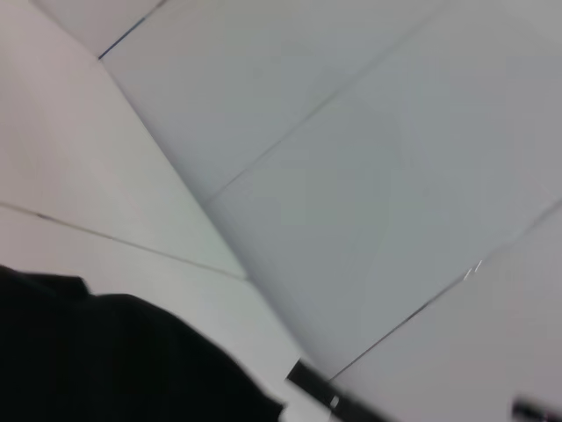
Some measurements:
1. I need to know if the surface at <463, 238> is closer than 0.6m to the camera.
nope
2. Q: distance between the surface at <550, 71> and the surface at <508, 357>? Reply in plain English.
I get 0.427m.
3. If I'm looking through this camera, how far away is the surface at <508, 357>? Reply in plain English.
Estimated at 0.756m.
4. How much distance separates the camera from the surface at <396, 45>? Reply in plain English.
Close to 0.889m.
5. Depth reading at the surface at <228, 212>? Reply in plain English.
Maybe 0.929m.
